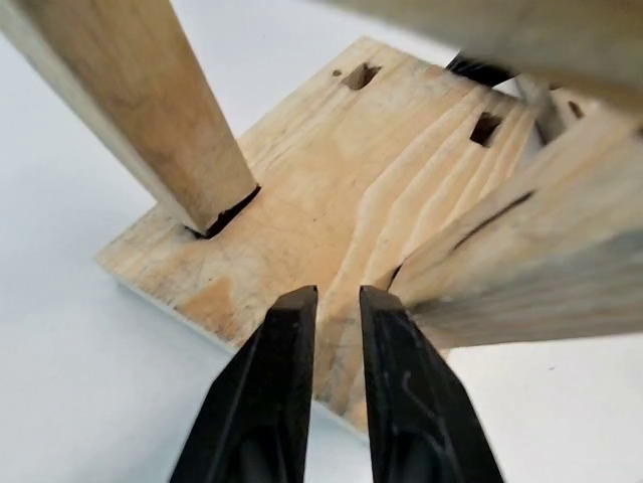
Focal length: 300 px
**Which is the more faraway one, the spot at 287,314 or the spot at 256,165?**
The spot at 256,165.

**Estimate how far from the lens the spot at 394,323 is. (Unit: inches)**
Approx. 2.7 inches.

**Say which is more distant from the camera: the spot at 145,291 or the spot at 449,189.**
The spot at 449,189.

**Say the depth of the spot at 246,356. (Unit: inches)**
Approx. 2.5 inches.

**Guess how far the spot at 151,455 is from the lens. (Unit: inches)**
Approx. 4.5 inches.

